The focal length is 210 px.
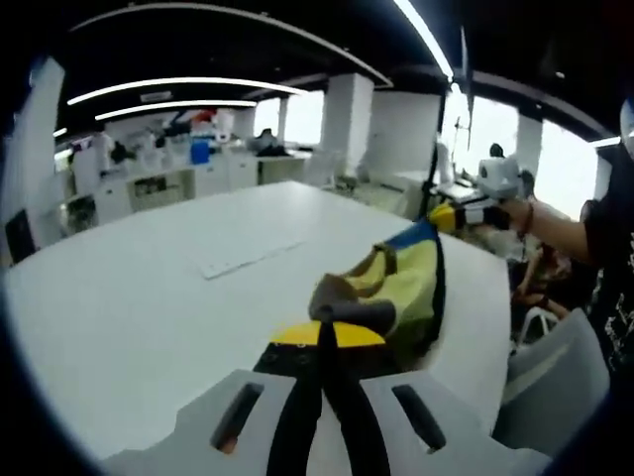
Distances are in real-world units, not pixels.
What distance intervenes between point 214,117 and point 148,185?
2971 millimetres

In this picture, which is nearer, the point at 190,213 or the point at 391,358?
the point at 391,358

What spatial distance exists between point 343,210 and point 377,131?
4.458 m

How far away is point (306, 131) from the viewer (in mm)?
5117

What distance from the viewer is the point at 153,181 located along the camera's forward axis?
3.200 metres

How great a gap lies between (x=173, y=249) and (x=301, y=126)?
5.562 m

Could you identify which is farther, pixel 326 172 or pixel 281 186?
pixel 326 172

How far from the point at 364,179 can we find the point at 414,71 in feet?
8.808

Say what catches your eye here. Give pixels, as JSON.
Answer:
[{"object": "yellow garment", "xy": [406, 283]}, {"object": "grey chair", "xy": [555, 387]}, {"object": "white table", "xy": [129, 297]}]

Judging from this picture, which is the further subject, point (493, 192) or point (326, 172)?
point (326, 172)

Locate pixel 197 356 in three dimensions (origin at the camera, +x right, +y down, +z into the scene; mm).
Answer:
(-183, 176, 224)

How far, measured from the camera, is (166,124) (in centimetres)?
404.8

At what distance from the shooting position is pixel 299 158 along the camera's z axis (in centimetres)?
271.0

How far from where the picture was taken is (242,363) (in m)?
0.234

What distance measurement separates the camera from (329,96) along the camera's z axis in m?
3.978

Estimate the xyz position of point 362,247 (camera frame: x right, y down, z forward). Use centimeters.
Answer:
(10.2, 3.7, 57.5)

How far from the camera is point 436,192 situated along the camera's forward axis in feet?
2.641

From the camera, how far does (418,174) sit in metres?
2.507
